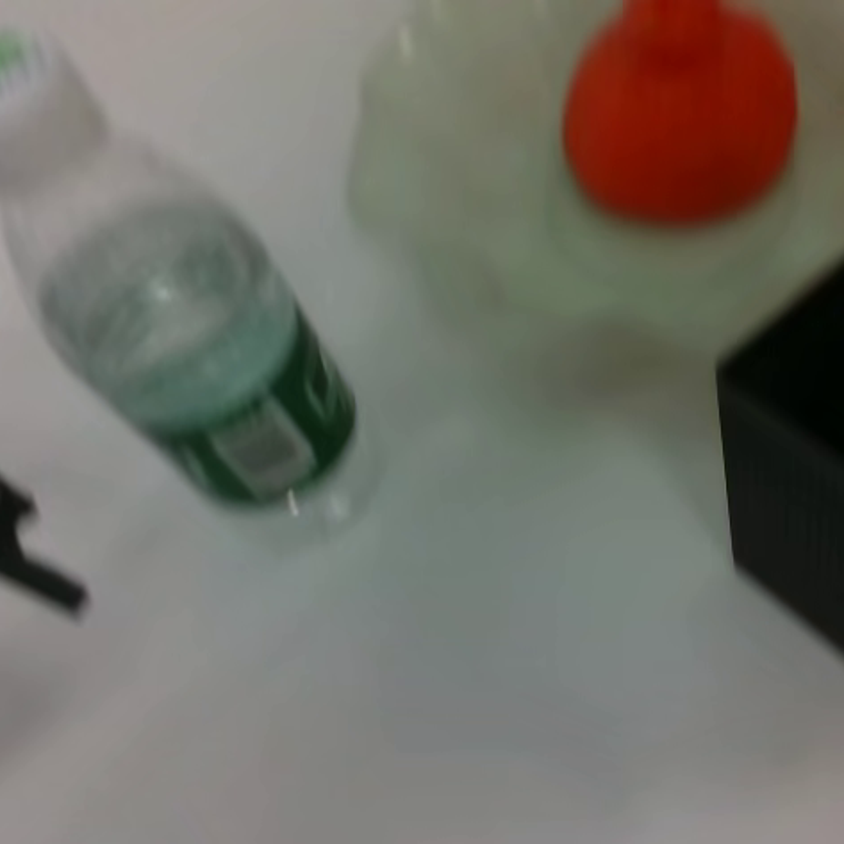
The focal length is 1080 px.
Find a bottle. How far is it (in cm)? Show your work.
Location: (157, 295)
Endpoints: (70, 366), (228, 208)
Span in the image = √((228 - 70)² + (366 - 208)²) = 223 px
Actual span ≈ 5.8 cm
Depth = focal length · actual span / span in the image = 1080 · 5.8 / 223 = 28.1 cm
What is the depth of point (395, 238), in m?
0.432
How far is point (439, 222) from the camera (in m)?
0.406
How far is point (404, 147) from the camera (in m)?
0.408
